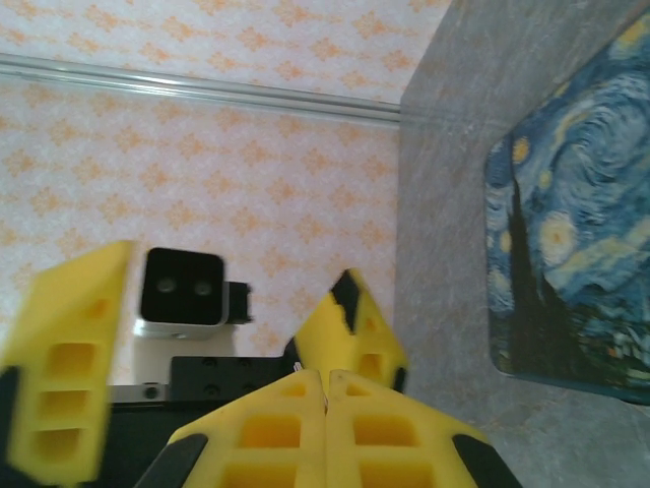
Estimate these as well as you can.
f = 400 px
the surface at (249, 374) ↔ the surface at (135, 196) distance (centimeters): 67.7
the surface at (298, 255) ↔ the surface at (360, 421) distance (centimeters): 69.5
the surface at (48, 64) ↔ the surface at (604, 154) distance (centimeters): 94.0
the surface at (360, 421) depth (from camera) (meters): 0.070
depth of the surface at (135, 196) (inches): 29.6
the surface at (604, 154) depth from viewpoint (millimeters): 146
